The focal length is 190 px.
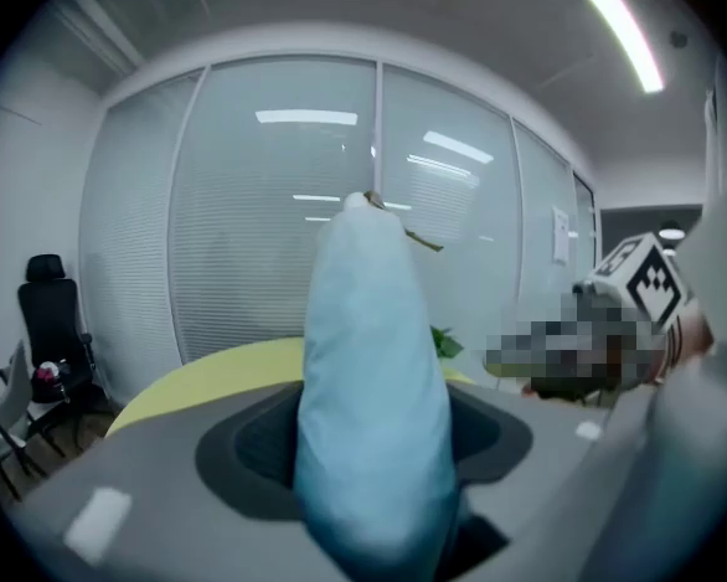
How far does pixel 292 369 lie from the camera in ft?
1.912

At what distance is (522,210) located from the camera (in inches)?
42.14

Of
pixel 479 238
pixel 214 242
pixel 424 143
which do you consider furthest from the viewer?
pixel 479 238

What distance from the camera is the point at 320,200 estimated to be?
82.2 cm

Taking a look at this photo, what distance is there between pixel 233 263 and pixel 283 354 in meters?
0.495

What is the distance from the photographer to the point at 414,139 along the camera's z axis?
860 millimetres

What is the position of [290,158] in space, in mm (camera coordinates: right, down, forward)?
(-352, -643, 759)

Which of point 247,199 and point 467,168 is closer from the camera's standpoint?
point 247,199

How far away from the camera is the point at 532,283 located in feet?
3.877

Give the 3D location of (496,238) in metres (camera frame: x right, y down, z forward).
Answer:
(0.876, -0.341, 1.054)

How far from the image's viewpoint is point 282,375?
1.767ft

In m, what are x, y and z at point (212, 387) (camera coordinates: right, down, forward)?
(-0.432, 0.280, 0.417)

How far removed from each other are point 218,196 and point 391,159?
891 mm

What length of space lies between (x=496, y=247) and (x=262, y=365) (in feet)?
4.680

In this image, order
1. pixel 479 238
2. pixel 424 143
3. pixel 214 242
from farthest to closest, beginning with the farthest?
pixel 479 238 → pixel 424 143 → pixel 214 242

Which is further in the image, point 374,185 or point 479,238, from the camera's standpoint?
point 479,238

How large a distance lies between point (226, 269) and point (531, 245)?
199.6 cm

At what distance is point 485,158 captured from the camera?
961 millimetres

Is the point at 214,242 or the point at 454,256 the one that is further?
the point at 454,256

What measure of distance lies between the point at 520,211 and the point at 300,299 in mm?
1590

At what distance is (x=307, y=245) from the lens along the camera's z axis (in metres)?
0.841

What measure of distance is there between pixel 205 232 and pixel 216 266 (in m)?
0.178

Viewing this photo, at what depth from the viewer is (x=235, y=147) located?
68.7 cm
